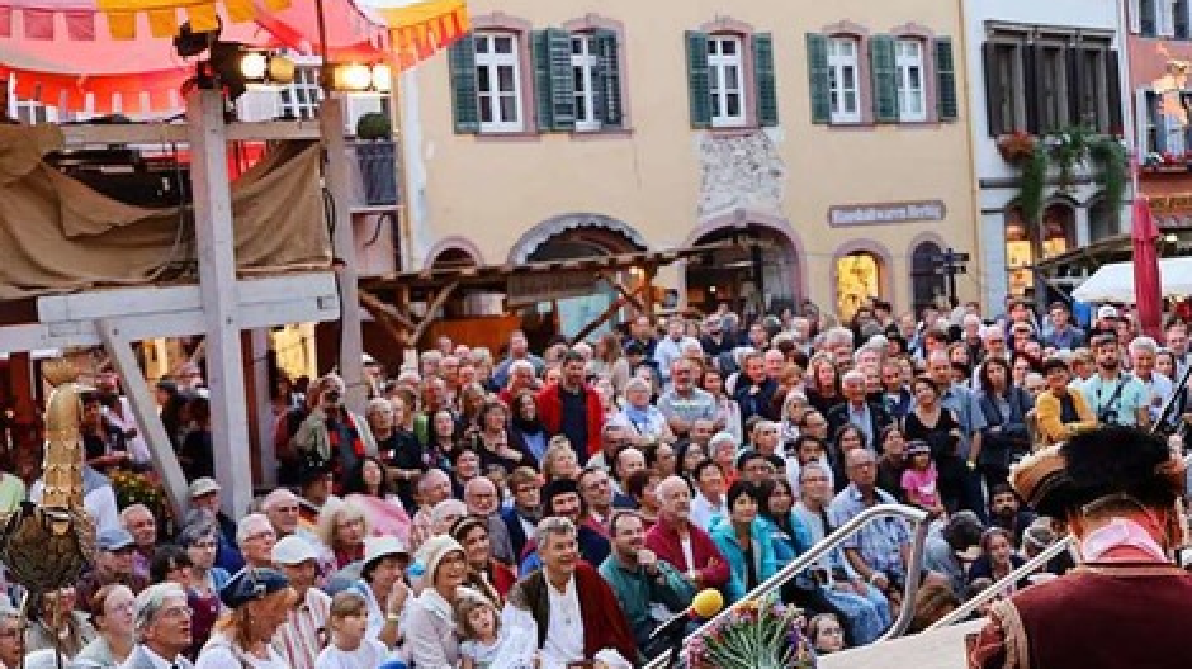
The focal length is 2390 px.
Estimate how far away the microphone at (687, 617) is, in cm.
573.4
